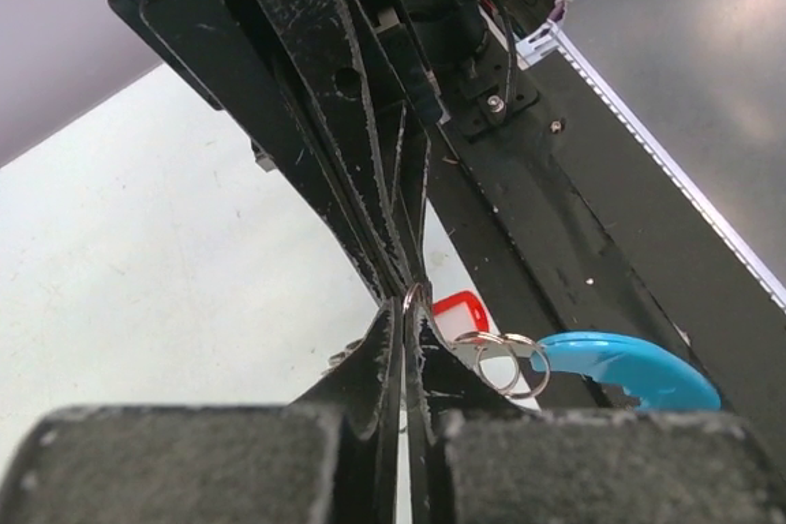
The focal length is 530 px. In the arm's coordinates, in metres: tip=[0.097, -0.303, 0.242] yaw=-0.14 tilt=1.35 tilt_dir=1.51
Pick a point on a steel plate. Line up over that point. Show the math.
Steel plate: at (733, 78)
Spot straight below the gripper: (528, 418)
Gap right in the image ~ 0.174 m
Gap up in the image ~ 0.229 m
Image right, in the arm's axes = (cos(yaw), sin(yaw)) = (cos(-0.14), sin(-0.14)) = (0.990, -0.140)
Image up, in the arm's axes = (-sin(yaw), cos(yaw)) = (0.140, 0.990)
Move = gap right * image right + gap up * image up = 0.174 * (0.990, -0.140) + 0.229 * (0.140, 0.990) = (0.204, 0.202) m
Target = tip + move = (0.097, -0.303) + (0.204, 0.202) = (0.301, -0.101) m
Distance to move = sqrt(0.204**2 + 0.202**2) = 0.287 m
Already lined up (within 0.02 m)? 0.287 >= 0.02, so no
